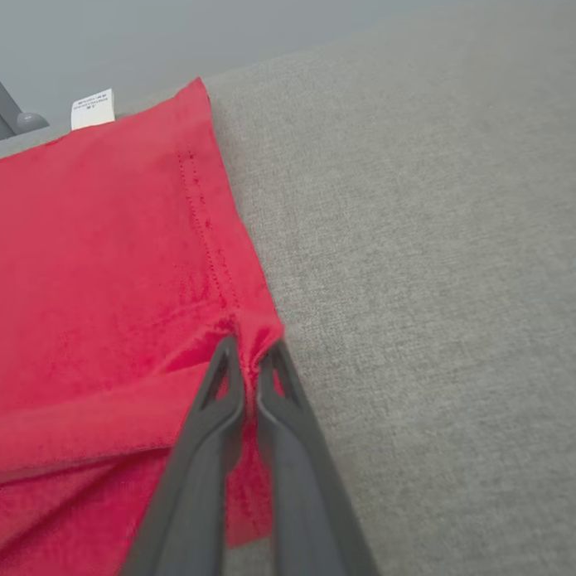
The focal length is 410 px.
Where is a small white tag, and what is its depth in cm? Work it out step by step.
Pixel: (93, 108)
Opposite edges: (71, 114), (113, 104)
Apparent span = √((113 − 71)² + (114 − 104)²) = 43 px
True span ≈ 2.5 cm
Depth = focal length × true span / apparent span = 410 × 2.5 / 43 = 23.8 cm
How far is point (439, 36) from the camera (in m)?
0.21
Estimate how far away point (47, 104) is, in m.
0.54
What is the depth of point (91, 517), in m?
0.11
